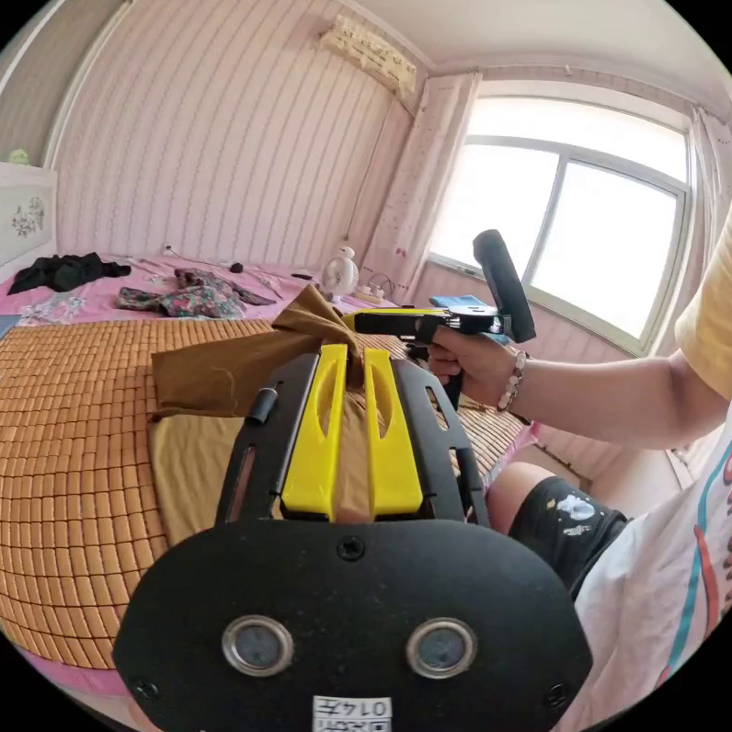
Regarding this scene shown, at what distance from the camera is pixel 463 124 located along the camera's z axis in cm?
151.4

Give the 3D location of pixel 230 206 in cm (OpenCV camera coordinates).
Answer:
(-96.8, -111.4, 146.5)

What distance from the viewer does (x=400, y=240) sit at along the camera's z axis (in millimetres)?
2141

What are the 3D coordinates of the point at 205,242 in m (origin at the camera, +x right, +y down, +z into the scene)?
(-1.147, -0.859, 1.496)

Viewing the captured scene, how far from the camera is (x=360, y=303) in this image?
1541 mm

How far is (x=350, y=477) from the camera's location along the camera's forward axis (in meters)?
0.420

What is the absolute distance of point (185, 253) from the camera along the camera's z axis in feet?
4.720

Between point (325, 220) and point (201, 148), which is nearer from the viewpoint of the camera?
point (201, 148)

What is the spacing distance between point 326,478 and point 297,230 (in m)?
2.213

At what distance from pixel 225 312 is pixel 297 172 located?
1.499 m

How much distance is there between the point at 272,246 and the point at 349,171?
95.1 cm

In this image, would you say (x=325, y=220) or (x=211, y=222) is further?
(x=325, y=220)

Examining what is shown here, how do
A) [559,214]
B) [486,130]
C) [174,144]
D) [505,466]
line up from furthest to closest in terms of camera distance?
1. [486,130]
2. [559,214]
3. [174,144]
4. [505,466]

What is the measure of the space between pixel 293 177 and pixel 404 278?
1226 millimetres

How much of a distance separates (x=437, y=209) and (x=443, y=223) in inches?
8.65

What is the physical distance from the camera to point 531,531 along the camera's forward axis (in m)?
0.349

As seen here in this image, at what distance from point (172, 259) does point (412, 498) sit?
1.860m

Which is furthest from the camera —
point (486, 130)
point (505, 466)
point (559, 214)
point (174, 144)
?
point (486, 130)

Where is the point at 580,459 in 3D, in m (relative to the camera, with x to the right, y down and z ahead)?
(1.479, 0.676, 1.371)

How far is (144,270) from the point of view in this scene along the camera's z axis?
98.3cm

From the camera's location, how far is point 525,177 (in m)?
1.540

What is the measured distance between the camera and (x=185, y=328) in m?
0.673

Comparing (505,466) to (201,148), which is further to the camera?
(201,148)
